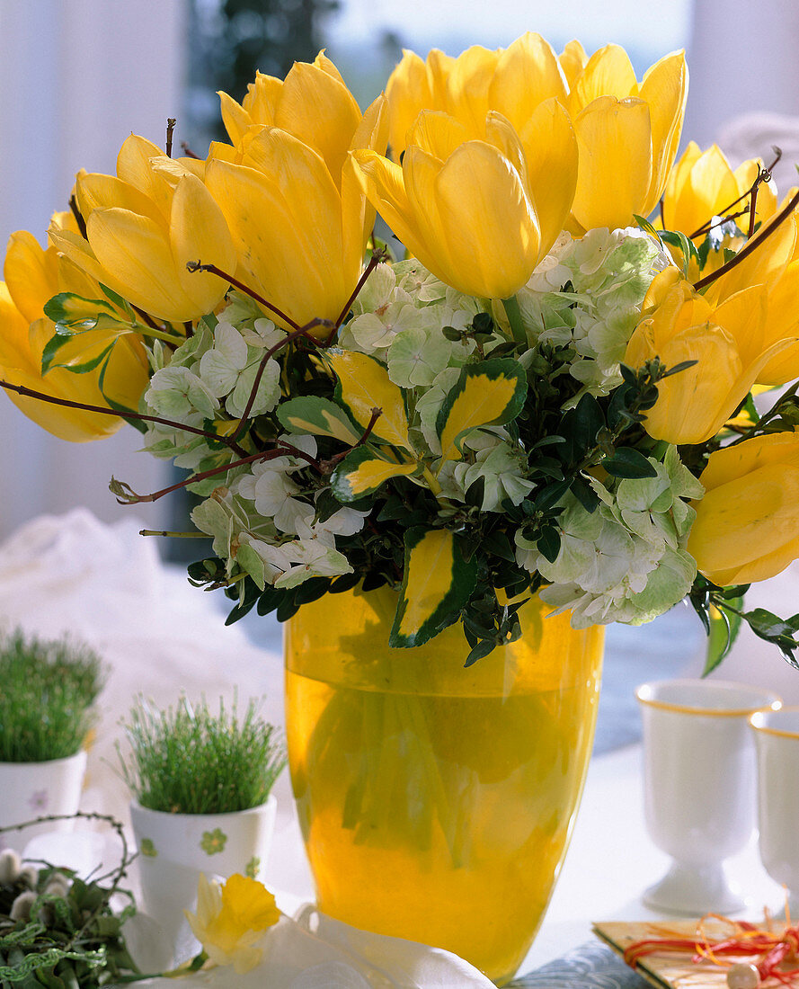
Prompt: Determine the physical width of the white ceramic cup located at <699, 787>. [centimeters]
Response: roughly 6.5 cm

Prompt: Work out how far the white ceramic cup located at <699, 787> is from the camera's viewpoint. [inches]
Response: roughly 36.1 in

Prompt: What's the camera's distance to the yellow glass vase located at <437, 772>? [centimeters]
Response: roughly 73.7 cm

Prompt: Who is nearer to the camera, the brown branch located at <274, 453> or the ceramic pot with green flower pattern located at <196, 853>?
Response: the brown branch

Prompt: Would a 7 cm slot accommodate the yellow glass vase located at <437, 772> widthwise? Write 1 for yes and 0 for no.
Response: 0

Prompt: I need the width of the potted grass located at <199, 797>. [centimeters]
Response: roughly 8.0 cm

